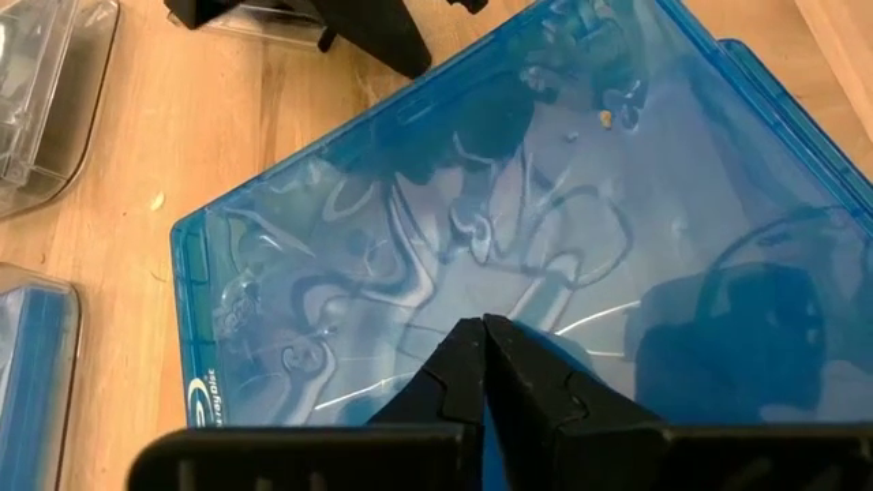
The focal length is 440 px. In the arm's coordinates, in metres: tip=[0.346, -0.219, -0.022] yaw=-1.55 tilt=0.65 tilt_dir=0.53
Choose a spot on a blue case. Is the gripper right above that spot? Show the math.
Blue case: at (595, 188)
Where the gripper would land: (498, 329)
Error right in the image: about 0.029 m
Error up in the image: about 0.039 m
Image right, in the arm's axes = (cos(yaw), sin(yaw)) = (cos(-1.55), sin(-1.55)) = (0.021, -1.000)
Image up, in the arm's axes = (-sin(yaw), cos(yaw)) = (1.000, 0.021)
Move = error right * image right + error up * image up = 0.029 * (0.021, -1.000) + 0.039 * (1.000, 0.021) = (0.040, -0.028) m
New position = tip + move = (0.346, -0.219) + (0.040, -0.028) = (0.386, -0.247) m
Length of the move = sqrt(0.040^2 + (-0.028)^2) = 0.049 m
Lined up (within 0.02 m)? 0.049 >= 0.02, so no
